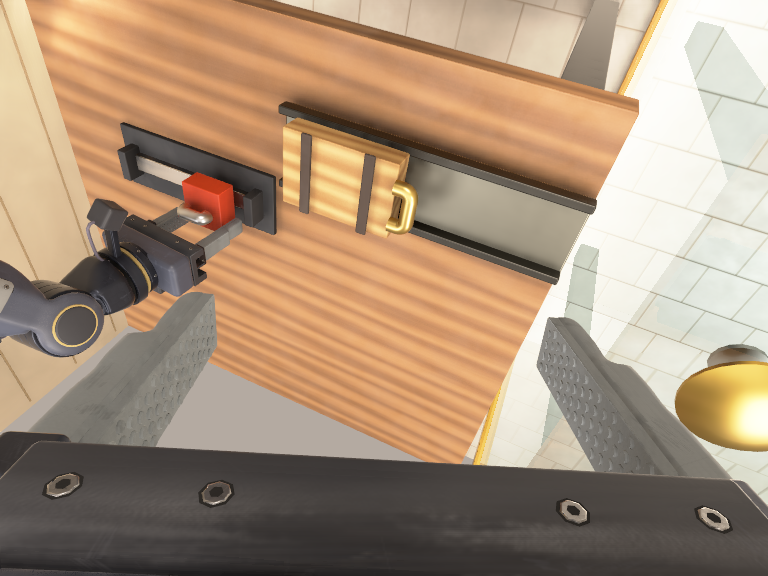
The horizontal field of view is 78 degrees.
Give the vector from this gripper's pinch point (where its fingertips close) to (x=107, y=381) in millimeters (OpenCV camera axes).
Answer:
(-61, 6, -56)

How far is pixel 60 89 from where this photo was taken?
0.661m

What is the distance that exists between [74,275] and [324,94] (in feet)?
1.064

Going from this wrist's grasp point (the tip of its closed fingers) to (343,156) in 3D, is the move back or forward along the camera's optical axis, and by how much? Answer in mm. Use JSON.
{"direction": "forward", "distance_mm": 314}

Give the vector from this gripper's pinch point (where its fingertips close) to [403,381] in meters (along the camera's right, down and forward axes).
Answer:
(0.032, 0.132, 0.584)

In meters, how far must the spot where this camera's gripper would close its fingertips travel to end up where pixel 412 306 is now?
0.484

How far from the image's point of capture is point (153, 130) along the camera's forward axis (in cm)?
63.9

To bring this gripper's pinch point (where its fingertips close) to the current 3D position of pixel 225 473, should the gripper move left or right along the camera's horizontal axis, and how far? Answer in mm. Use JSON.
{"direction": "left", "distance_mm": 22}

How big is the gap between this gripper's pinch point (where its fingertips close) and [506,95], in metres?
0.357

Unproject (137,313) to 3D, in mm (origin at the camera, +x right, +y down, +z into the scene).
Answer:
(-488, 51, 945)

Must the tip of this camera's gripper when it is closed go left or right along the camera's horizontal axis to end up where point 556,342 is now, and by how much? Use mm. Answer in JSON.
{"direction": "right", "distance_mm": 56}

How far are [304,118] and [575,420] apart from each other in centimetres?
45.2

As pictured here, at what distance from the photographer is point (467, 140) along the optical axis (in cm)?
48.1

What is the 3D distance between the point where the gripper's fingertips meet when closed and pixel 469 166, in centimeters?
34.3

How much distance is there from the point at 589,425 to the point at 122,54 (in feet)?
2.212

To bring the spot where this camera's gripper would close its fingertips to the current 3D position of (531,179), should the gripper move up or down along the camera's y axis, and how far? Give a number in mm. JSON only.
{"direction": "up", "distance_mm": 120}

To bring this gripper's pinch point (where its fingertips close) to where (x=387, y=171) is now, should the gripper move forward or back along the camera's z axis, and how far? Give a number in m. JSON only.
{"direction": "forward", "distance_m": 0.305}

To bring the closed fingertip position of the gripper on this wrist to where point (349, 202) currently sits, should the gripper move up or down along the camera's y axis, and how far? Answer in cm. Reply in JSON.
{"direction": "up", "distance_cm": 10.6}

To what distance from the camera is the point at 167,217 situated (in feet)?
1.990

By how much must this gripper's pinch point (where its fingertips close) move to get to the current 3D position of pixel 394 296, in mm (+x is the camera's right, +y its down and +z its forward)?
(15, -3, 484)
